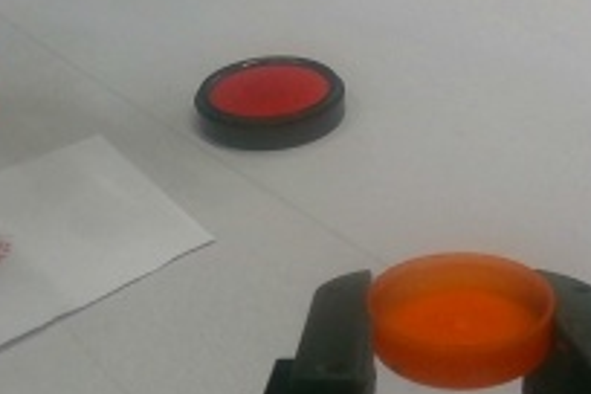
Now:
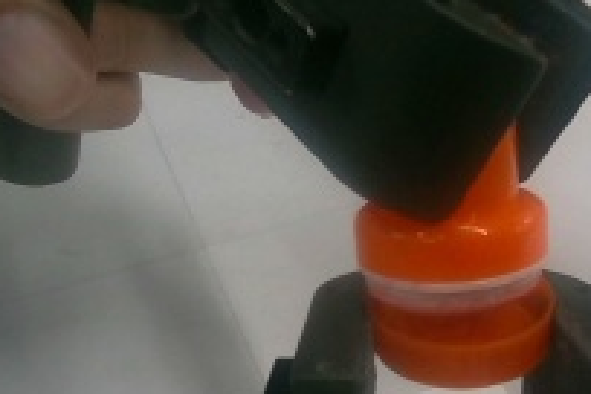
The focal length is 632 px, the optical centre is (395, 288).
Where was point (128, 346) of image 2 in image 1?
out of view
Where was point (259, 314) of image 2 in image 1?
out of view
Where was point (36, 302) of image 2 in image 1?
out of view
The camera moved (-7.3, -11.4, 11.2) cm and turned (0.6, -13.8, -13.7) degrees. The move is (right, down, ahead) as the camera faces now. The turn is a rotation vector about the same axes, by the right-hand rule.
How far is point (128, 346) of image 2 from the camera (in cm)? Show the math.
In image 1: out of view, so can't triangulate
Estimated depth ~ 20.5 cm
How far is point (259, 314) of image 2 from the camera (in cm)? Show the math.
In image 1: out of view, so can't triangulate
Estimated depth ~ 21.6 cm
